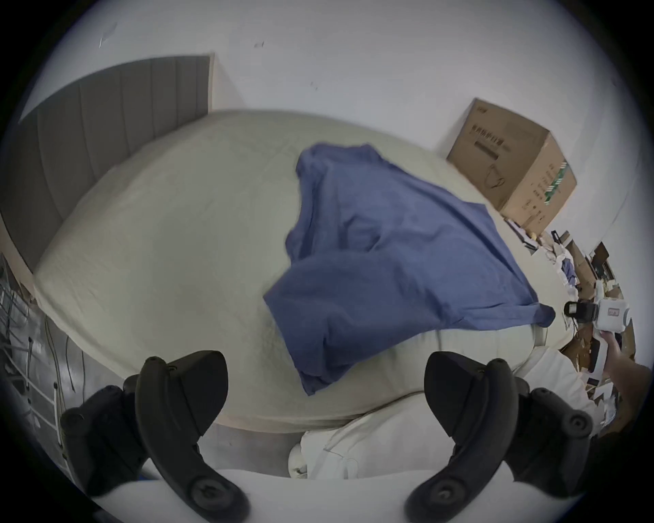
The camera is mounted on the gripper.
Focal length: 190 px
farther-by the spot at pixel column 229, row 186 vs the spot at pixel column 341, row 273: 7 centimeters
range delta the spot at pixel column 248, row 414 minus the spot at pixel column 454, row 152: -81 centimeters
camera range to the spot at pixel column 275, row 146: 42 centimeters
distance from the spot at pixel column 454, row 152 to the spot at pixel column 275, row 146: 115 centimeters
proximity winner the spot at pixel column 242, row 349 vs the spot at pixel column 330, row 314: the spot at pixel column 242, row 349
